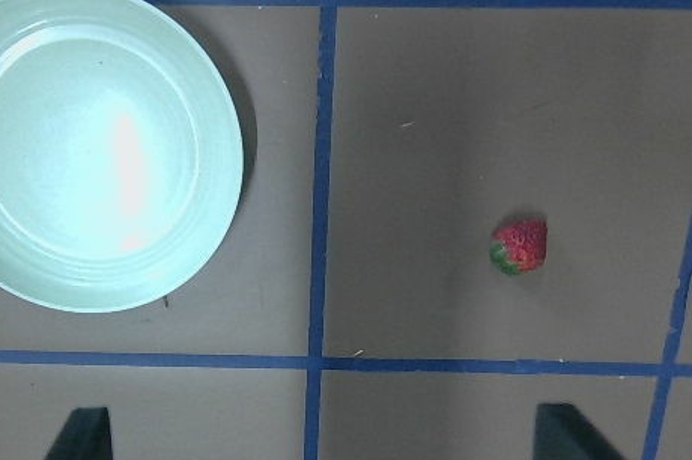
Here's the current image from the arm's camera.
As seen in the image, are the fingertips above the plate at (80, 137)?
No.
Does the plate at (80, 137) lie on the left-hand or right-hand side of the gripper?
The answer is left.
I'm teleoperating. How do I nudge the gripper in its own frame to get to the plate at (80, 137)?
The gripper should go 13.5 centimetres left, 4.9 centimetres up and 28.5 centimetres forward.
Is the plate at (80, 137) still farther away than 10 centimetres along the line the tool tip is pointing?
Yes.
